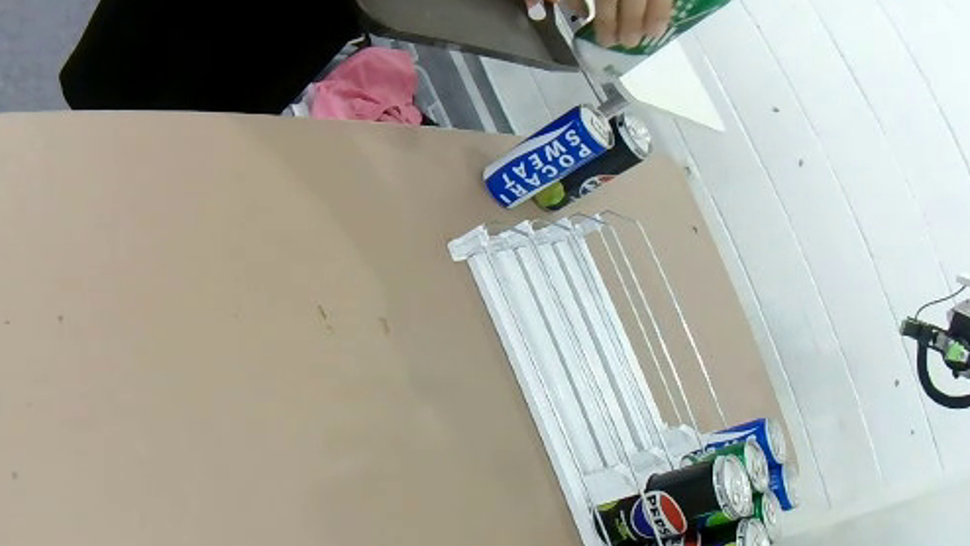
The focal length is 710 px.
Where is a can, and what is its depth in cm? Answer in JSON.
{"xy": [576, 138], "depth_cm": 63.8}
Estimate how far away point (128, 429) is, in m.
0.38
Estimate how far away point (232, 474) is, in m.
0.42
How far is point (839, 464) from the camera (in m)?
1.88
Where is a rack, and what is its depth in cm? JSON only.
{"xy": [584, 307], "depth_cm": 74.5}
